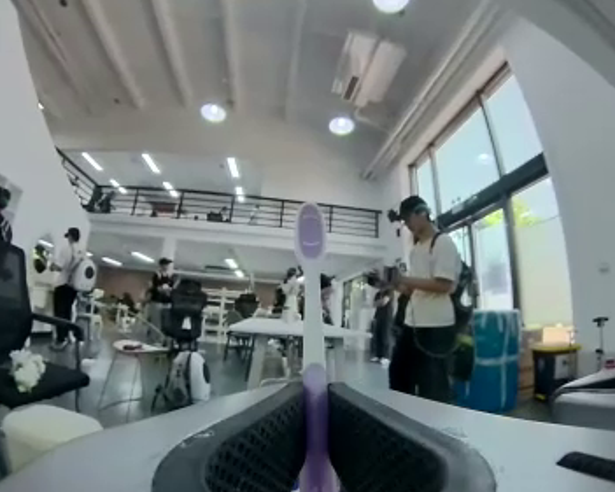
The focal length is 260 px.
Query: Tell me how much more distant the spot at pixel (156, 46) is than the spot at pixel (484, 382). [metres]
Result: That's about 2.22 m.
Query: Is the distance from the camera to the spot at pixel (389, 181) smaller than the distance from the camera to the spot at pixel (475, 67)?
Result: no
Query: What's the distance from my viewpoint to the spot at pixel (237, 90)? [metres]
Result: Looks like 5.14 m.
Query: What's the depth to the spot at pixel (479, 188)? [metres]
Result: The spot at pixel (479, 188) sits about 3.55 m away.
